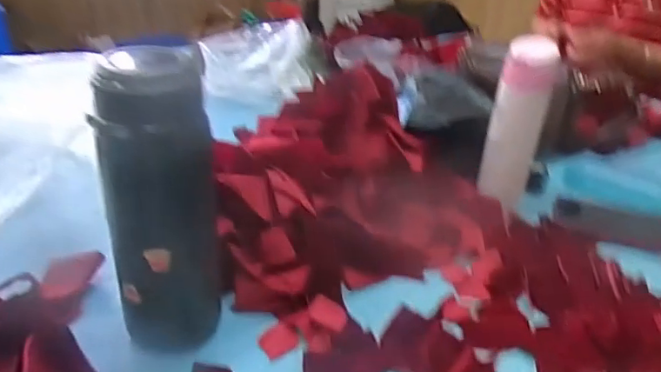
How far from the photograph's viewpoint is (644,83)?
1257 millimetres

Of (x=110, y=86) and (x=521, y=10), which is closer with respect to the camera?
(x=110, y=86)

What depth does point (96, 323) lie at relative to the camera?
0.503m

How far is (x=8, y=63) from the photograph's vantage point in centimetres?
81.8

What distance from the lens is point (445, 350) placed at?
472 mm

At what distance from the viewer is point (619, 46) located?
4.008 ft

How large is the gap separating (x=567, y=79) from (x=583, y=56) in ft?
1.721

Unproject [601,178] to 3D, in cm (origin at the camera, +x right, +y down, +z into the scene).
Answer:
(38.6, -1.0, 76.0)

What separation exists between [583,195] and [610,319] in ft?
0.874

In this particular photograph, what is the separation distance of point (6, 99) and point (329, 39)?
591mm

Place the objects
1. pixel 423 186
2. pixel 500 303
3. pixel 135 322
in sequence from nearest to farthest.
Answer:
pixel 135 322, pixel 500 303, pixel 423 186

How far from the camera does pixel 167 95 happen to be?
38.9 centimetres

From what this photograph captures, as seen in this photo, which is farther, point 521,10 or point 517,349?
point 521,10

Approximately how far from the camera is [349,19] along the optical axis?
46.78 inches

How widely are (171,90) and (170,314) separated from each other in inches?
7.07

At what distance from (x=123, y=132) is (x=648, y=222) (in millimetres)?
640

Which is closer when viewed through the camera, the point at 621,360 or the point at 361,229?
the point at 621,360

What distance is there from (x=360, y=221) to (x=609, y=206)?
1.221ft

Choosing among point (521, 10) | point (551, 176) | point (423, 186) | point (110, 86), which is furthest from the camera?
point (521, 10)

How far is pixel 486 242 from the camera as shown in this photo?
0.622m

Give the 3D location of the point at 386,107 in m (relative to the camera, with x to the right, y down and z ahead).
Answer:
(0.068, -0.095, 0.661)

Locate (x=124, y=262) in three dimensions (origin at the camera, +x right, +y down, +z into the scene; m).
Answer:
(-0.159, 0.059, 0.438)

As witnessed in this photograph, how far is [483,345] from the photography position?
20.27 inches
